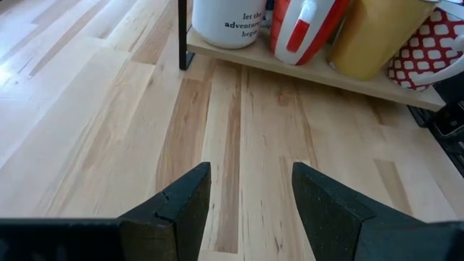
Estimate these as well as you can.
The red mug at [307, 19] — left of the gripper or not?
No
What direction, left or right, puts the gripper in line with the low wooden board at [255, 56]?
Right
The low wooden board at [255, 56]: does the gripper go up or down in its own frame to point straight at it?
Up
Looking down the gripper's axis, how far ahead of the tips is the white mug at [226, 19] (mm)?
236 mm
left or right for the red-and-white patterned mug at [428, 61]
Right
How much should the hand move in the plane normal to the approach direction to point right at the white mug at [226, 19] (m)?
Left 0.020 m / up 0.090 m
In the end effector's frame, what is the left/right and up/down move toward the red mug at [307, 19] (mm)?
Right 71 mm / up 85 mm
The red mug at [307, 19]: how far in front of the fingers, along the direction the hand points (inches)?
7.4 in
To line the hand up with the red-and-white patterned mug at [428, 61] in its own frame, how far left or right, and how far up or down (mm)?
Right 256 mm / up 38 mm
